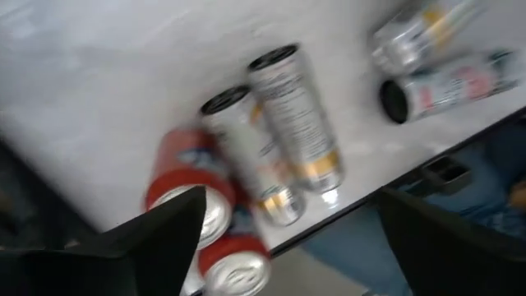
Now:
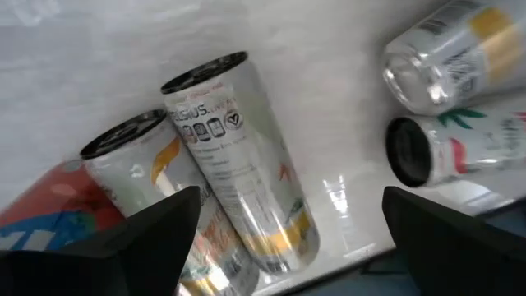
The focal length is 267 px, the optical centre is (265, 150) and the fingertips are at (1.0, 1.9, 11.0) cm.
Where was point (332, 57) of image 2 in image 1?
[340, 45]
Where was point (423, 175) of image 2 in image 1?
[404, 117]
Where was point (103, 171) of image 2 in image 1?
[223, 120]
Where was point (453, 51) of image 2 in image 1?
[414, 33]
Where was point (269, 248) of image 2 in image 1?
[318, 170]
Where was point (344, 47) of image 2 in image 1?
[347, 38]
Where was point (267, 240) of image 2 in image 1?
[316, 164]
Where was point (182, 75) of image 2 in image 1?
[253, 62]
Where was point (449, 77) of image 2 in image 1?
[414, 49]
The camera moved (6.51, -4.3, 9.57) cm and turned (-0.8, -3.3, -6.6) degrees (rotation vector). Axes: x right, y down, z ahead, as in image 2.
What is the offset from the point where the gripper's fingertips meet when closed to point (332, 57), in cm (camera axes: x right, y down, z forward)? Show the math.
Match in image 1: (340, 45)
Lens distortion: small
With the camera's turn undone = (340, 45) rotated by (0.8, 3.3, 6.6) degrees = (370, 49)
Shift in x = 370 - 332 = 38 px
Pixels from centre = 370 - 265 = 105 px
Depth = (focal length * move right - pixels from centre * move ahead) / shift = (267 * 6.51 - 105 * 9.57) / 38 = (1738.17 - 1004.85) / 38 = 733.32 / 38 = 19.3 cm
Right of the camera = (x - centre x) * depth / focal length = (332 - 265) * 19.3 / 267 = 4.8 cm
Down from the camera = (y - centre y) * depth / focal length = (57 - 150) * 19.3 / 267 = -6.7 cm
From the fingertips = (right, down, depth) - fingertips = (4.8, -6.7, 19.3) - (1.0, 1.9, 11.0) = (3.8, -8.6, 8.3) cm
Is that point where the fingertips would close? no
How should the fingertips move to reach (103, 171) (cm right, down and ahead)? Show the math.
Match in image 1: (223, 120)
Lens distortion: small
With the camera's turn undone = (223, 120) rotated by (0.8, 3.3, 6.6) degrees = (242, 113)
Shift in x = 242 - 103 = 139 px
Pixels from centre = 242 - 265 = -23 px
Depth = (focal length * move right - pixels from centre * move ahead) / shift = (267 * 6.51 - (-23) * 9.57) / 139 = (1738.17 - (-220.11)) / 139 = 1958.28 / 139 = 14.1 cm
Right of the camera = (x - centre x) * depth / focal length = (103 - 265) * 14.1 / 267 = -8.6 cm
Down from the camera = (y - centre y) * depth / focal length = (171 - 150) * 14.1 / 267 = 1.1 cm
From the fingertips = (right, down, depth) - fingertips = (-8.6, 1.1, 14.1) - (1.0, 1.9, 11.0) = (-9.6, -0.8, 3.1) cm
Is that point where the fingertips would close? no
